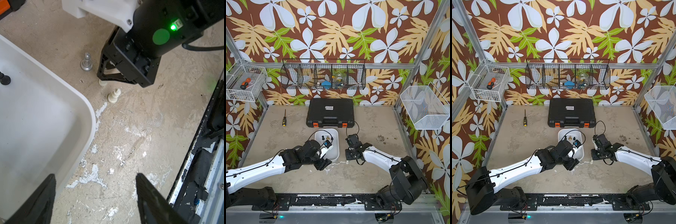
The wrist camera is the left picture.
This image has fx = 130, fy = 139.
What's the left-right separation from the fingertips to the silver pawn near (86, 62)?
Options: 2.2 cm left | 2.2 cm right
2.2 cm left

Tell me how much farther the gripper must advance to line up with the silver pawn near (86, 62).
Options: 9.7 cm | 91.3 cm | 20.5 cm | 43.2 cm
20.5 cm

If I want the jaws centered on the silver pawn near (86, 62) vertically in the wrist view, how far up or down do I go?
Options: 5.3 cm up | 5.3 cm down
5.3 cm up

